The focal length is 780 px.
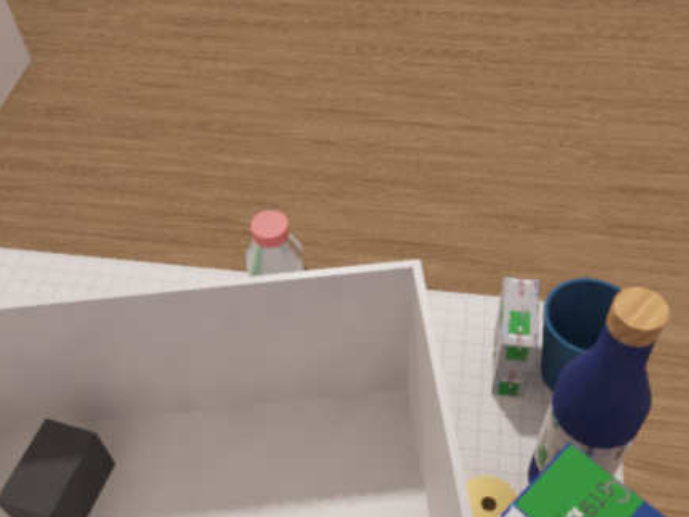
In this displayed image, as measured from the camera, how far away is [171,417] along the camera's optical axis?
26.18 inches

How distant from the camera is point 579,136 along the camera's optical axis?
1.967 metres

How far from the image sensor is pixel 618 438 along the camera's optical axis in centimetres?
50.0

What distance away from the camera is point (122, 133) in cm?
205.0

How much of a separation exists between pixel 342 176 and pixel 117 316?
138.5 centimetres

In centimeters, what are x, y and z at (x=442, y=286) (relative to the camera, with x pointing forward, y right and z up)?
(168.0, 21.1, -6.0)

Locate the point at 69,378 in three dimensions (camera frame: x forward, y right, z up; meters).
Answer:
(0.612, -0.219, -0.096)

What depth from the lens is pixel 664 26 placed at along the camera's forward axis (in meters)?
2.246

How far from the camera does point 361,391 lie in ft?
2.201

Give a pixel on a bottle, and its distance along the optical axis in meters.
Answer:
(605, 386), 0.478 meters

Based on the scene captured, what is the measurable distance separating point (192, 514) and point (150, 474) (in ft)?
0.170

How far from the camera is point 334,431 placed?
2.134 ft

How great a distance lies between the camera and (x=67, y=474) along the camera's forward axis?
57.3cm

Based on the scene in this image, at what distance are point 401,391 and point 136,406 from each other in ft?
0.745
